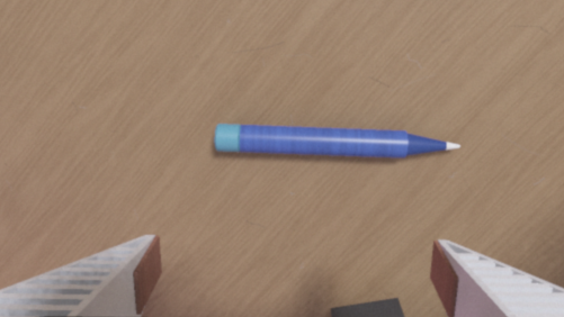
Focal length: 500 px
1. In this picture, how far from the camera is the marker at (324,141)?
10.4 inches
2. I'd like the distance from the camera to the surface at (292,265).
12.0 inches
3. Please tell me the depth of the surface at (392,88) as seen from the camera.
10.6 inches
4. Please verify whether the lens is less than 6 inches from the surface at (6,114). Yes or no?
No
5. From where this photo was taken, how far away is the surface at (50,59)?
10.7 inches
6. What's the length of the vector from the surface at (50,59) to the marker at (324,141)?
6.1 inches
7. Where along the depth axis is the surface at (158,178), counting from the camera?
11.4 inches
